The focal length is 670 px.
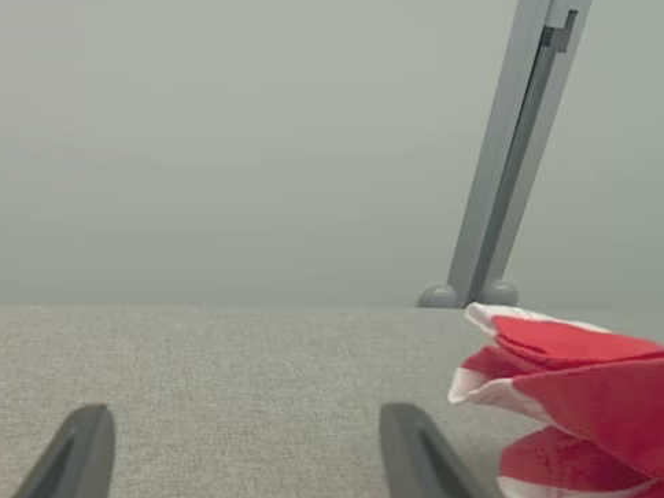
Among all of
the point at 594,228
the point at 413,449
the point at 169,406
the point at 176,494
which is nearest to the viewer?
the point at 413,449

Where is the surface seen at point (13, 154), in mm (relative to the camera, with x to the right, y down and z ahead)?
(-279, -84, 589)

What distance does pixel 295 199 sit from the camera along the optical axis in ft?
2.170

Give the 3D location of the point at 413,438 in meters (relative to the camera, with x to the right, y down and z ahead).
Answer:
(0.012, 0.027, 0.096)

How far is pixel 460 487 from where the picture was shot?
8.6 cm

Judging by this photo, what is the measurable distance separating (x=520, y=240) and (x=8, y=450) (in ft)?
1.985

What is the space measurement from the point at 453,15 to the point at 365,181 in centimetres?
15.5

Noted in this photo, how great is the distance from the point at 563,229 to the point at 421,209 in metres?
0.164

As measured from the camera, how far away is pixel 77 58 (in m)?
0.572

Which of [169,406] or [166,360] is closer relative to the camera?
[169,406]

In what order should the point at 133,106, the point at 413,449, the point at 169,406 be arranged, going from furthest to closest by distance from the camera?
the point at 133,106 → the point at 169,406 → the point at 413,449

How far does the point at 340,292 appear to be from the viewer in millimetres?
713

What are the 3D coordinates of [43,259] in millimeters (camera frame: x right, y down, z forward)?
(-276, 9, 632)

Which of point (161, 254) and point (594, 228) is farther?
point (594, 228)

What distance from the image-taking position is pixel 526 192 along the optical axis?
2.361 ft

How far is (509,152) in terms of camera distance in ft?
2.295

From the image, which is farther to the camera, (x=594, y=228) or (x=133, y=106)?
(x=594, y=228)

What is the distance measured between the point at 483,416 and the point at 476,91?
1.377 feet

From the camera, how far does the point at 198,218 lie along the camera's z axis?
64.9cm

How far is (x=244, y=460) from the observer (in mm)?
249

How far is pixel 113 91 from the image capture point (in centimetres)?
58.8

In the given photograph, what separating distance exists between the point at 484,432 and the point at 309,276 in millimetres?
425

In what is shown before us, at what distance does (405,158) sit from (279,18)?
170 millimetres
